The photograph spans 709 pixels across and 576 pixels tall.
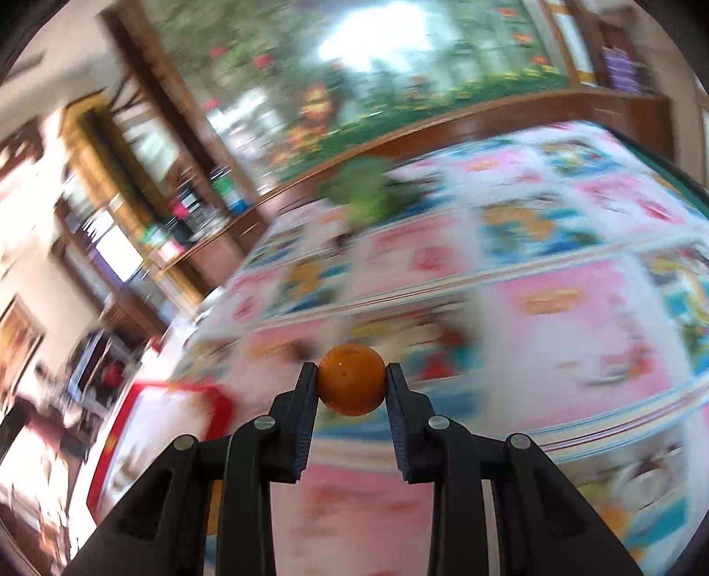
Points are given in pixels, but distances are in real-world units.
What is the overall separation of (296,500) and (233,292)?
15.91 inches

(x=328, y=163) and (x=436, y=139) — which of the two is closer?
(x=436, y=139)

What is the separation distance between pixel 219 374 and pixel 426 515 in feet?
0.992

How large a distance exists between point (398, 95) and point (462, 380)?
4.126 feet

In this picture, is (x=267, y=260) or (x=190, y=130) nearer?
(x=267, y=260)

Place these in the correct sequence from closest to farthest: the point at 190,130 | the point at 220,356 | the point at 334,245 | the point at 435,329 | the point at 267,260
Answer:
the point at 435,329 → the point at 220,356 → the point at 334,245 → the point at 267,260 → the point at 190,130

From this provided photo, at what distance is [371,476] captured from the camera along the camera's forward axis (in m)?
0.151

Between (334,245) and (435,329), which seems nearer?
(435,329)

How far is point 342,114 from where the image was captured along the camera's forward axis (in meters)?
1.110

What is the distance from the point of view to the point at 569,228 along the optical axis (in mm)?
216

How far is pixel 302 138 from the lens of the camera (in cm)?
119.3

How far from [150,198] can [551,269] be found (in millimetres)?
2433

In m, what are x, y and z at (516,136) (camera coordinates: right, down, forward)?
(0.307, -0.291, 0.396)

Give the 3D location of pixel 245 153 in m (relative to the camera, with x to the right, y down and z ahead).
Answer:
(-0.595, -0.744, 1.300)

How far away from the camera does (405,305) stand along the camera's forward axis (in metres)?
0.257

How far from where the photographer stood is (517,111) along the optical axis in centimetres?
84.2

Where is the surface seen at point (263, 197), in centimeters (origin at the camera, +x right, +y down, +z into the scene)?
(-49.9, -49.8, 139.9)

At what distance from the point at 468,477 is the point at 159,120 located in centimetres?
187.2

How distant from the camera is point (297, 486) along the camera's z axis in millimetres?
163

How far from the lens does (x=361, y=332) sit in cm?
25.9

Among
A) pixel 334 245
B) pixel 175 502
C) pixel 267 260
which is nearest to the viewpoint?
pixel 175 502

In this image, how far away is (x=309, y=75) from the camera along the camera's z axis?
0.987 metres

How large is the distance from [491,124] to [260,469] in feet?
4.266
